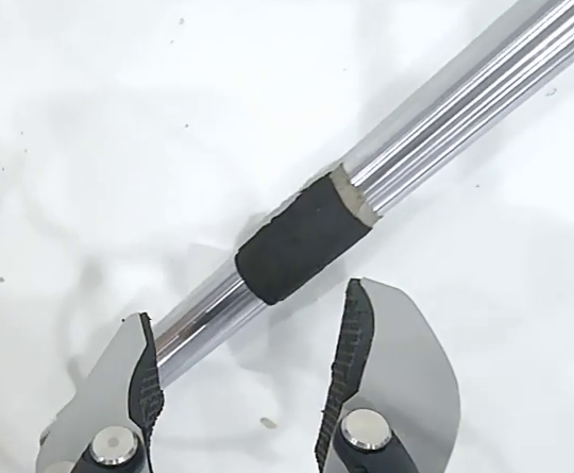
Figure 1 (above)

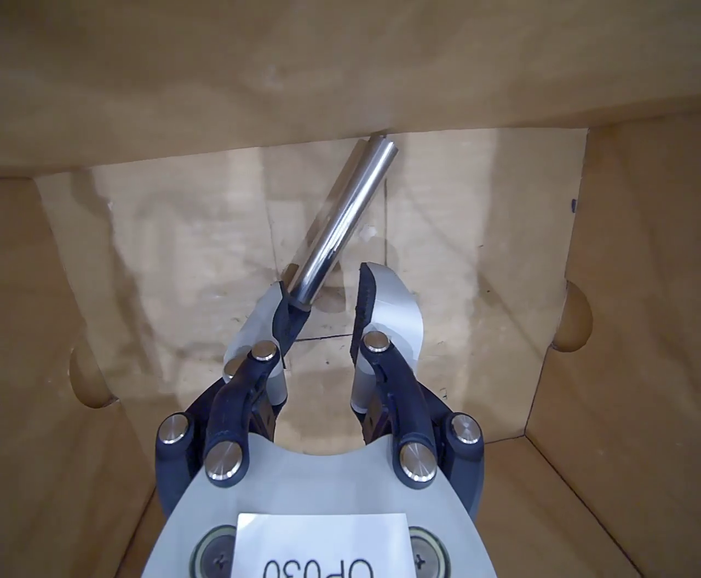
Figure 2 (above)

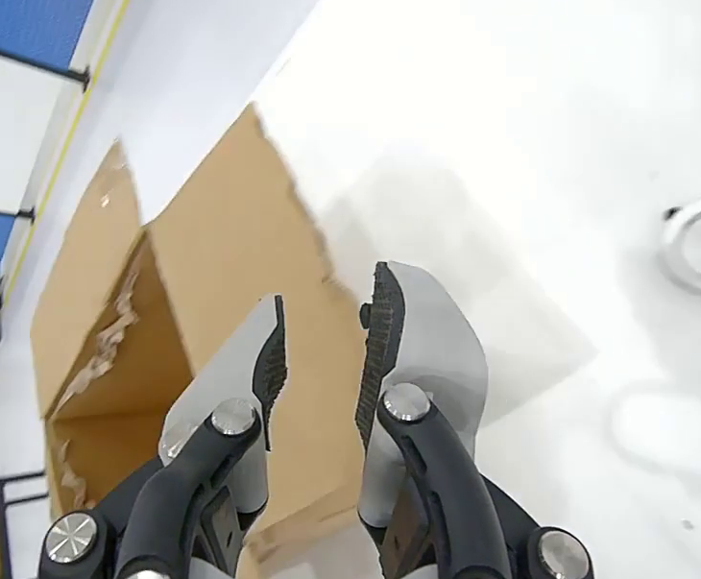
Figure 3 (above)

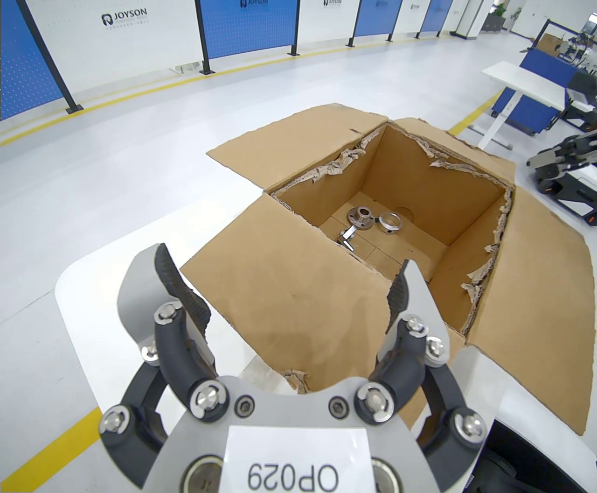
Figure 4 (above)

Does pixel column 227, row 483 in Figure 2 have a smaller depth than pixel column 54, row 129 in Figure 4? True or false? True.
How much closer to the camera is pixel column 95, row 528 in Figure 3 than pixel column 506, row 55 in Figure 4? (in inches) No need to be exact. 155 in.
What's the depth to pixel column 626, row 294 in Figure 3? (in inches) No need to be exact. 11 in.
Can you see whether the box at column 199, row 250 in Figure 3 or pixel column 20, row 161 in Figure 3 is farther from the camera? Pixel column 20, row 161 in Figure 3.
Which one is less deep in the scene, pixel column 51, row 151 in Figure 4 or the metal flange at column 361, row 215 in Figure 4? The metal flange at column 361, row 215 in Figure 4.
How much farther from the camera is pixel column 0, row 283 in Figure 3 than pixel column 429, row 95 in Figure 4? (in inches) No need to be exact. 52 in.
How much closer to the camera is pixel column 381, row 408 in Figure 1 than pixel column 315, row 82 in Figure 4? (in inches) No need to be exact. 97 in.
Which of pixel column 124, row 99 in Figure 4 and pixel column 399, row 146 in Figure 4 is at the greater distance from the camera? Pixel column 124, row 99 in Figure 4.
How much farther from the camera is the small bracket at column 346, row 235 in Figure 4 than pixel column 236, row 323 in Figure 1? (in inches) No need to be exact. 10 in.
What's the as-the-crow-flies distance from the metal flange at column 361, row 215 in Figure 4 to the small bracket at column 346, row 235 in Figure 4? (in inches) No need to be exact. 3 in.
